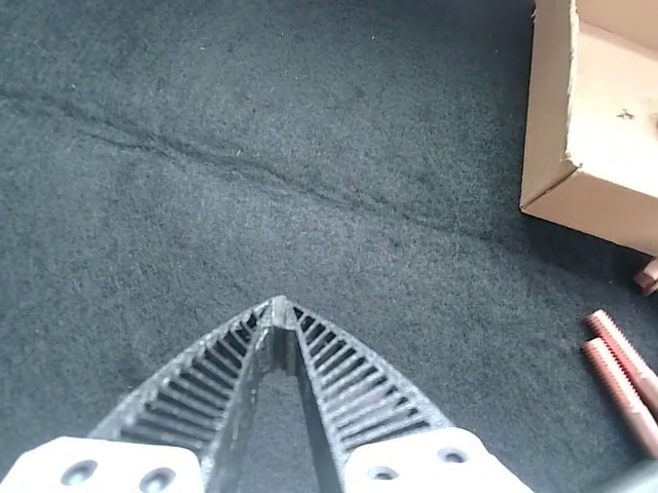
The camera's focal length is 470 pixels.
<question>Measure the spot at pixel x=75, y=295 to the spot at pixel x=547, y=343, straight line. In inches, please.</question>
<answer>6.5 inches</answer>
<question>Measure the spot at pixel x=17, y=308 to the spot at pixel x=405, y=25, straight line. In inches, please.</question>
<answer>7.7 inches</answer>
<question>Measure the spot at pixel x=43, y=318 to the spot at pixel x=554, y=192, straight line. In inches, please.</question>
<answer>7.1 inches</answer>
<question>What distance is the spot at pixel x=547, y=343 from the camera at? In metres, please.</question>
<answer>0.175 metres</answer>
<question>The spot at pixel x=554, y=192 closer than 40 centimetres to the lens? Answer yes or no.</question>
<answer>yes</answer>
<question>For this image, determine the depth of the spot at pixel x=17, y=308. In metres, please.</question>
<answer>0.139 metres</answer>
